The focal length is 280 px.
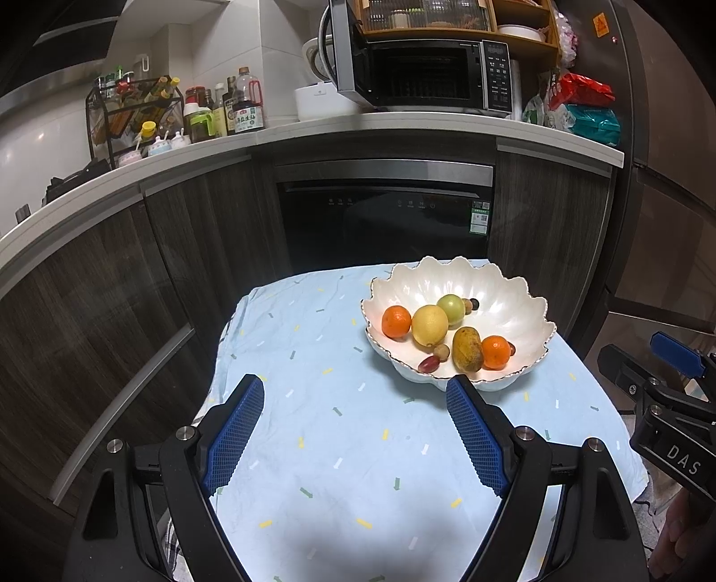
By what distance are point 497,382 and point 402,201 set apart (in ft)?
1.67

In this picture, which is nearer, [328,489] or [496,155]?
[328,489]

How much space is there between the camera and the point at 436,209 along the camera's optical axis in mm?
618

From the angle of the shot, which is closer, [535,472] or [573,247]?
[535,472]

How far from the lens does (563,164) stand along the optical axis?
1.392 feet

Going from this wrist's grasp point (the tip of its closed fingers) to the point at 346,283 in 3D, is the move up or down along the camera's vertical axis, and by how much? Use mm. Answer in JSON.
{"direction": "up", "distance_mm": 78}

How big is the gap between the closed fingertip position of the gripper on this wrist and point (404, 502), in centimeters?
18.8

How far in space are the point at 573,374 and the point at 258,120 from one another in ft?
3.20

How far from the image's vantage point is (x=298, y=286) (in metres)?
0.55

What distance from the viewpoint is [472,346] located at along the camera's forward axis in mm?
313

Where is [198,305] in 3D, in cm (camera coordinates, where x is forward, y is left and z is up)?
(58.8, 37.8, -0.2)

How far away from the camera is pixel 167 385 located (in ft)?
1.66

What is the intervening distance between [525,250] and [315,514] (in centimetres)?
69.1

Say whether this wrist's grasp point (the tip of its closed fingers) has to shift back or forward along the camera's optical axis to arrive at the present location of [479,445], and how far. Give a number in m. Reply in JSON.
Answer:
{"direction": "back", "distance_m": 0.054}

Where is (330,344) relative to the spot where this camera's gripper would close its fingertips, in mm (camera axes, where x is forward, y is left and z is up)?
(282, 35, -25)

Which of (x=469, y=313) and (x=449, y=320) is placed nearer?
(x=449, y=320)

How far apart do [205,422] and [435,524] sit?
24.1cm

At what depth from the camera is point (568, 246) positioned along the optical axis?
52.5cm

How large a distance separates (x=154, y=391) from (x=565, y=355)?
79.5 centimetres

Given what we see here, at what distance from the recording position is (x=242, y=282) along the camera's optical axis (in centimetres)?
73.4

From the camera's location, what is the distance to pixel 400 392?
1.092 ft

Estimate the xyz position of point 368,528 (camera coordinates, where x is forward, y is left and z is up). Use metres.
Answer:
(0.195, -0.014, -0.211)

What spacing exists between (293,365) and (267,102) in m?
0.82

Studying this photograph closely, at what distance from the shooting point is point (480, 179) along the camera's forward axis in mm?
532

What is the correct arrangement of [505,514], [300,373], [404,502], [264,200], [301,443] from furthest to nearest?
[264,200] → [300,373] → [301,443] → [404,502] → [505,514]

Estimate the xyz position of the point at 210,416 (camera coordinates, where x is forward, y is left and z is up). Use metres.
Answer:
(0.079, 0.049, -0.038)

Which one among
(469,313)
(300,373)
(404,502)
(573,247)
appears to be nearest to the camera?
(404,502)
